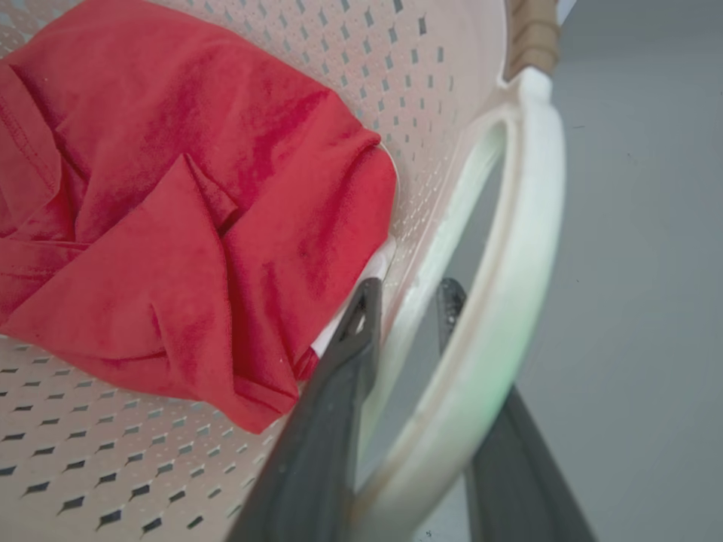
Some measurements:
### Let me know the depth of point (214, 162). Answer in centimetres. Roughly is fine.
22 centimetres

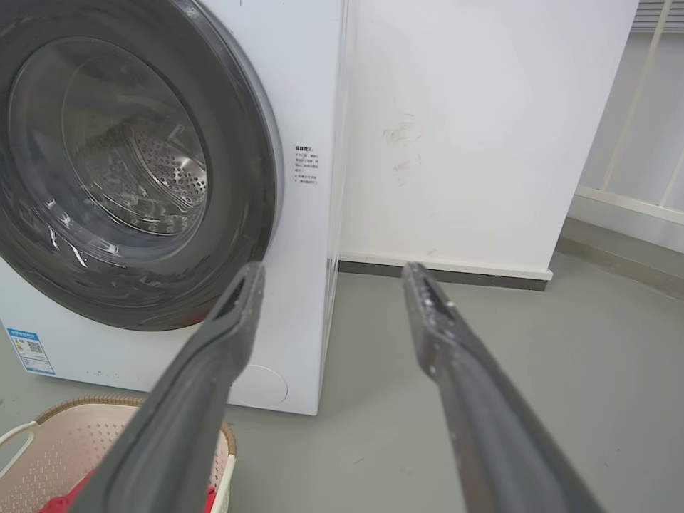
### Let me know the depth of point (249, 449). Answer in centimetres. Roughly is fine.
63 centimetres

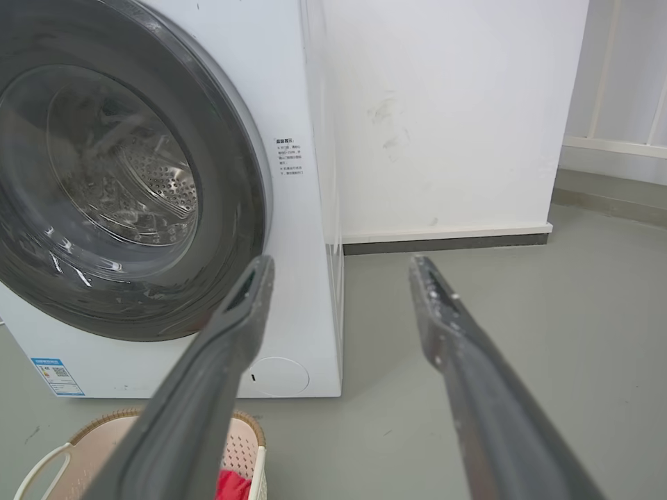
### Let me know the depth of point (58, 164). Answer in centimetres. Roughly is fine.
51 centimetres

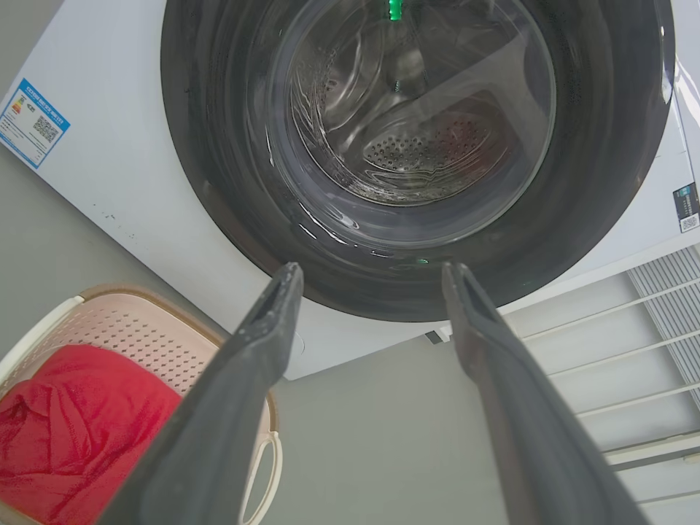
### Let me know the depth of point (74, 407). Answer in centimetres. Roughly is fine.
44 centimetres

